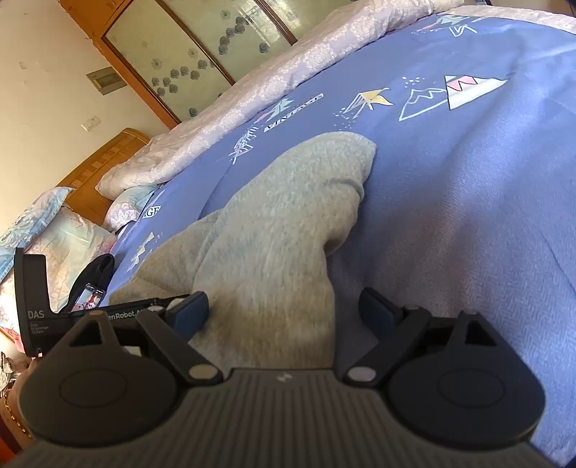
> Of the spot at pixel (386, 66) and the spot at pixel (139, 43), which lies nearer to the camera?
The spot at pixel (386, 66).
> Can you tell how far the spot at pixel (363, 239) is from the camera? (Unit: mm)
174 mm.
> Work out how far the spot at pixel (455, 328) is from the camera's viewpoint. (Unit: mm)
70 mm.
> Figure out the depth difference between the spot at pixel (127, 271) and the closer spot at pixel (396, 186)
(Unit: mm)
365 mm.
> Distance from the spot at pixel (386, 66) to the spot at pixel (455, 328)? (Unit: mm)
523 mm.
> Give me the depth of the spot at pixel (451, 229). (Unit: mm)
132 mm.
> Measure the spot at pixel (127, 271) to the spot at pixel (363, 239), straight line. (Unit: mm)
574 mm.
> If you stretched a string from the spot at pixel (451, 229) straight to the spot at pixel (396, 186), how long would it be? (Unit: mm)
68 mm.
